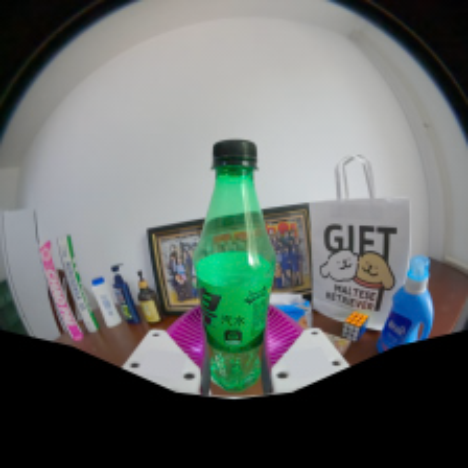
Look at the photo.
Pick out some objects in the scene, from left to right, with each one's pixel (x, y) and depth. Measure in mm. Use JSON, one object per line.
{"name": "white bottle", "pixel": [101, 293], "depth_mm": 532}
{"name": "dark blue pump bottle", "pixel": [122, 291], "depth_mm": 558}
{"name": "framed group photo", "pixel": [172, 247], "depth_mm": 661}
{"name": "rubik's cube", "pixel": [356, 322], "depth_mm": 335}
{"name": "white gift bag", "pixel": [360, 249], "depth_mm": 374}

